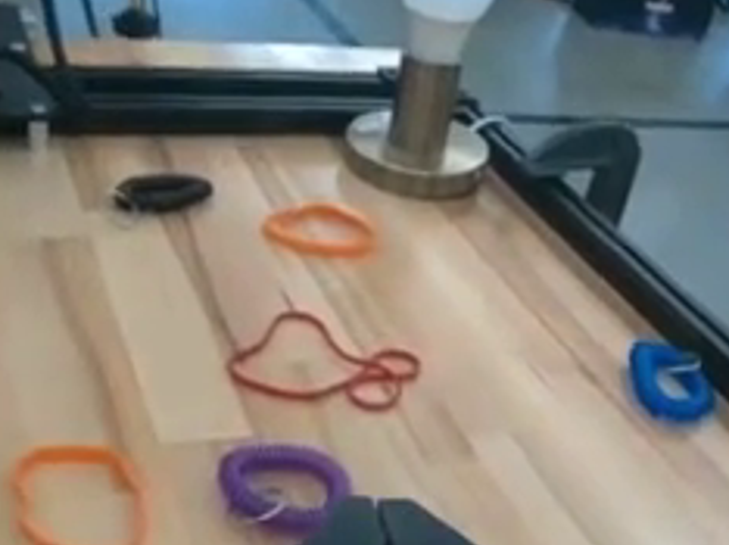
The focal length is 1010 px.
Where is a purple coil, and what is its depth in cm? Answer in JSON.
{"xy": [250, 462], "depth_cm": 41.6}
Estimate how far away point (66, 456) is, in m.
0.409
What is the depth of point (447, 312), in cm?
54.4
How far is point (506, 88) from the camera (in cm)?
327.4
